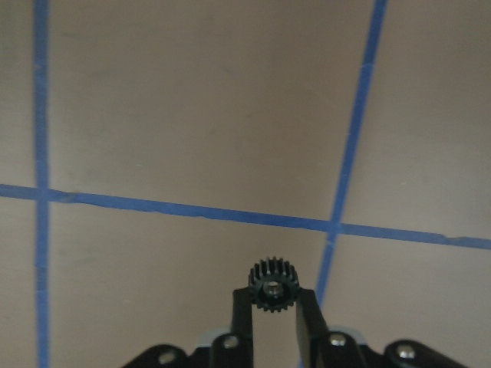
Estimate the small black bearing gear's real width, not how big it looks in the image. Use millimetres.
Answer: about 22 millimeters
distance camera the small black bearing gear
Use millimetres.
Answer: about 156 millimeters
